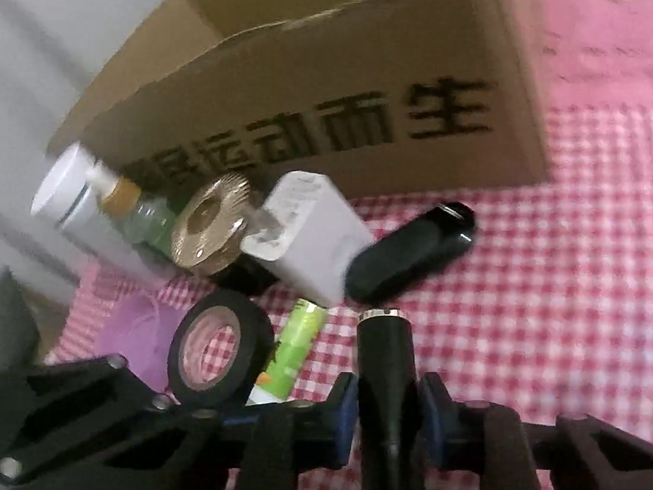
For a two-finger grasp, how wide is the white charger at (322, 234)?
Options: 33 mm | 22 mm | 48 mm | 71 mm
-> 48 mm
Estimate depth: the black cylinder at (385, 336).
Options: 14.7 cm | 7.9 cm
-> 14.7 cm
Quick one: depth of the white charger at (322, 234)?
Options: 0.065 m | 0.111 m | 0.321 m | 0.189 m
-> 0.189 m
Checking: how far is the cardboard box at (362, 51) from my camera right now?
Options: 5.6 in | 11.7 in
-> 5.6 in
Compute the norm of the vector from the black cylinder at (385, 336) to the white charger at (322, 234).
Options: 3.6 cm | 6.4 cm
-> 6.4 cm
